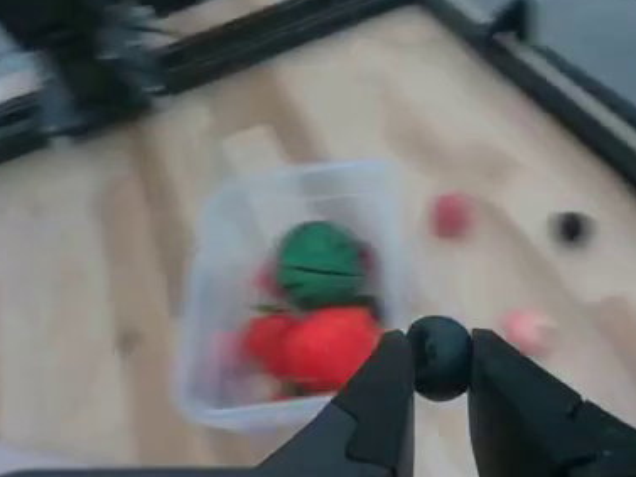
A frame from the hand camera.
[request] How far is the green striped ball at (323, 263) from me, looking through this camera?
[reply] roughly 34.8 cm
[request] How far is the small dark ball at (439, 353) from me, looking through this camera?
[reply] roughly 9.5 cm
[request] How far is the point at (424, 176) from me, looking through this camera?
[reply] roughly 46.0 cm
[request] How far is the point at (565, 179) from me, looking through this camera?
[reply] roughly 42.2 cm
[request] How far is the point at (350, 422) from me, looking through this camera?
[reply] roughly 6.8 cm
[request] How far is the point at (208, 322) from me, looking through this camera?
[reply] roughly 32.1 cm
